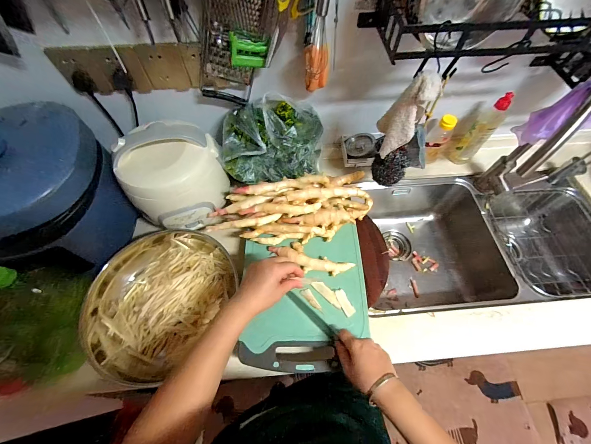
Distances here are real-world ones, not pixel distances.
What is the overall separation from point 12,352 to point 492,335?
1.001m

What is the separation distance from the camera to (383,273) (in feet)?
1.889

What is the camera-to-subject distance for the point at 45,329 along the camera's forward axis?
0.554 meters

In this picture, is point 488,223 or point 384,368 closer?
point 384,368

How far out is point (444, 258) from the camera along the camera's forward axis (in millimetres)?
839

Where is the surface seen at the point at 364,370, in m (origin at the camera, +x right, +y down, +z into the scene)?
(0.112, 0.240, 0.409)

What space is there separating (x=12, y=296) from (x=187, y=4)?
63.3cm

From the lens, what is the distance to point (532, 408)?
3.750 feet

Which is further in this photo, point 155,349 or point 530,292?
point 530,292

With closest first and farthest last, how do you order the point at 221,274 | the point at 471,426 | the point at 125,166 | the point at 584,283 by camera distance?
the point at 125,166, the point at 221,274, the point at 584,283, the point at 471,426

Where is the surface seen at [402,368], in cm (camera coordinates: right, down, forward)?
(50.6, 69.3, 119.8)

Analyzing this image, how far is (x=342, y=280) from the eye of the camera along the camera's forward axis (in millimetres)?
566

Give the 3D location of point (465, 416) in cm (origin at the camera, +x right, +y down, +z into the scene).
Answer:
(76.4, 87.4, 113.4)

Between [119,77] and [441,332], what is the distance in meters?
0.902

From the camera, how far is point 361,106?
28.68 inches

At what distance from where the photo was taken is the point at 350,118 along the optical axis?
2.428 ft

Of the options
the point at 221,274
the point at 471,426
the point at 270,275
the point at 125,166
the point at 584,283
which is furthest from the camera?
the point at 471,426

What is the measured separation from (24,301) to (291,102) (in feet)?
2.307

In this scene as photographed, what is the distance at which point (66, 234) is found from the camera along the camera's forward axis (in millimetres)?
477

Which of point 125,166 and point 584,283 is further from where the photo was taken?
point 584,283

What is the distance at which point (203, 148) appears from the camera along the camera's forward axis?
55.2cm

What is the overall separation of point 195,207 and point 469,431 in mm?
1470

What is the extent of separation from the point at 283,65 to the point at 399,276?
0.697m
